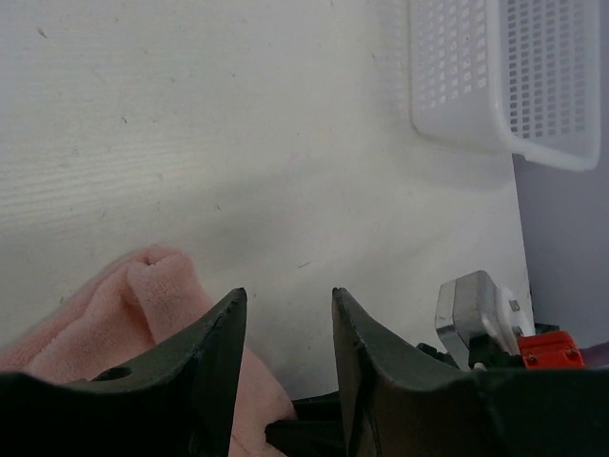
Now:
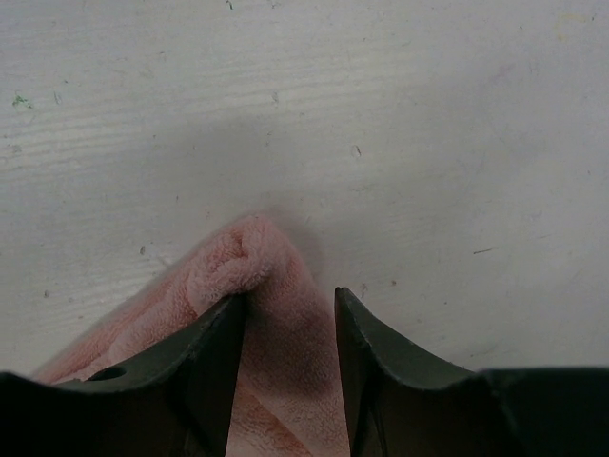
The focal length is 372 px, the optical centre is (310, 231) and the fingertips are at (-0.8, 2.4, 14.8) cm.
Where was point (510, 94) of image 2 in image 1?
[299, 169]
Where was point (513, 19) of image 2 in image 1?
[292, 130]
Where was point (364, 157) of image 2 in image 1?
[223, 212]
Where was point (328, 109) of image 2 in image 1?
[196, 183]
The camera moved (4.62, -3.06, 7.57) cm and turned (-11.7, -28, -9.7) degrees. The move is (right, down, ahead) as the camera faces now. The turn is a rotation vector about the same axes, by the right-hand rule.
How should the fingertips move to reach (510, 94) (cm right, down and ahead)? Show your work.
In image 1: (299, 169)
Lens distortion: small, but the point shifts too little to triangulate reliably
Estimated depth ≈ 16.7 cm
Right of the camera = (x - centre x) × depth / focal length = (510 - 310) × 16.7 / 372 = 9.0 cm
Down from the camera = (y - centre y) × depth / focal length = (94 - 231) × 16.7 / 372 = -6.2 cm
Offset = (right, down, depth) - fingertips = (9.0, -6.2, 16.7) - (-0.8, 2.4, 14.8) = (9.8, -8.6, 1.9) cm
Between the fingers? no
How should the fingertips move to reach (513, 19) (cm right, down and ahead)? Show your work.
In image 1: (292, 130)
Lens distortion: small
Corrected for the turn = (292, 130) rotated by (11.7, 28, 9.7) degrees = (522, 38)
Parallax in y = 38 - 19 = 19 px
Pixels from centre = 38 - 231 = -193 px
Depth = (focal length × move down - pixels from centre × move ahead) / parallax = (372 × (-3.06) - (-193) × 7.57) / 19 = (-1138.32 - (-1461.01)) / 19 = 322.69 / 19 = 17.0 cm
Right of the camera ≈ 9.4 cm
Down from the camera ≈ -9.8 cm
Offset = (right, down, depth) - fingertips = (9.4, -9.8, 17.0) - (-0.8, 2.4, 14.8) = (10.2, -12.2, 2.2) cm
Between the fingers? no
